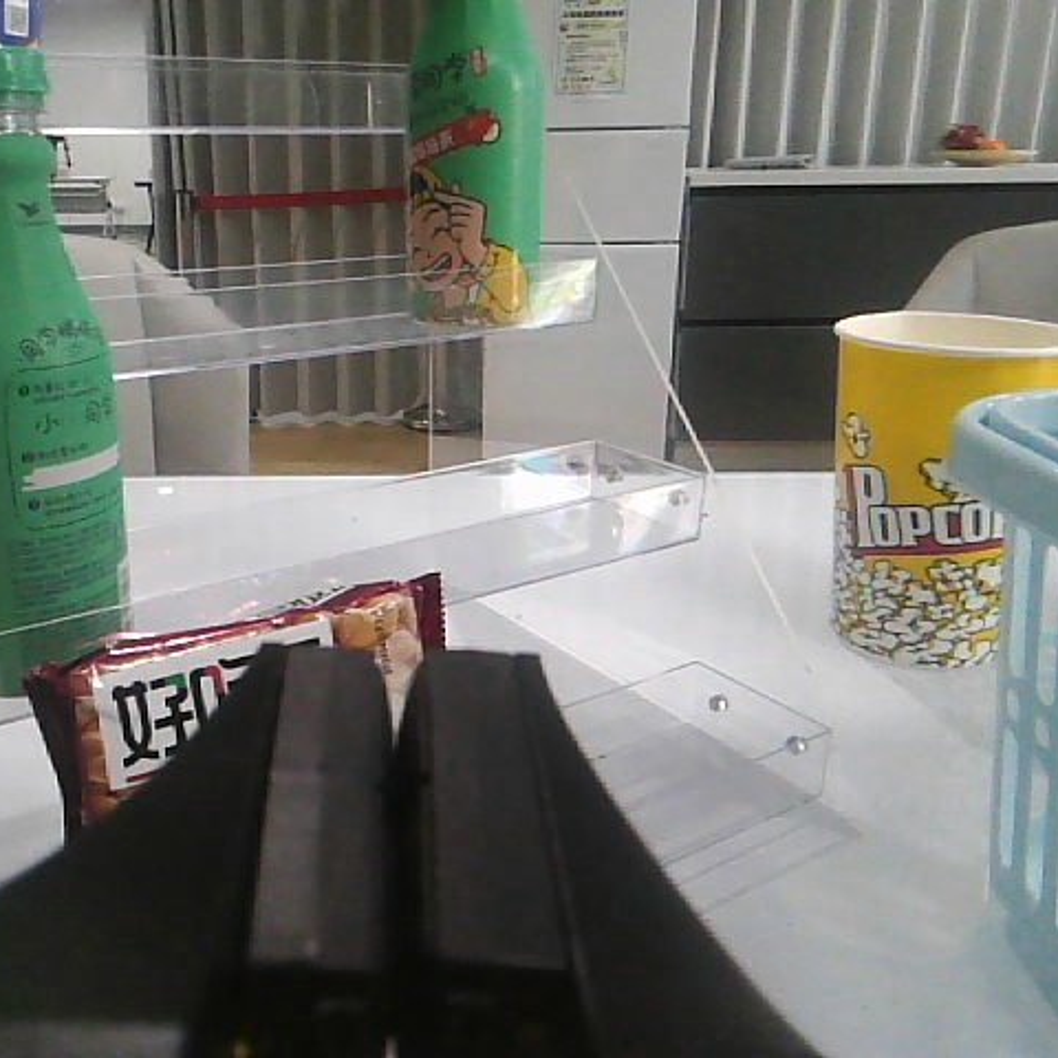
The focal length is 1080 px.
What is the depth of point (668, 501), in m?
0.504
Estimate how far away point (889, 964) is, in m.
0.380
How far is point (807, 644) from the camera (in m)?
0.617
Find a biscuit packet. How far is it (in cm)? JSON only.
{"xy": [122, 706], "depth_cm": 32.6}
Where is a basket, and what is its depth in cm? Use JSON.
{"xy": [1028, 450], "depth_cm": 31.9}
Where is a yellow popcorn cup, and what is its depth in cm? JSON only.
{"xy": [915, 541], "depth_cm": 56.5}
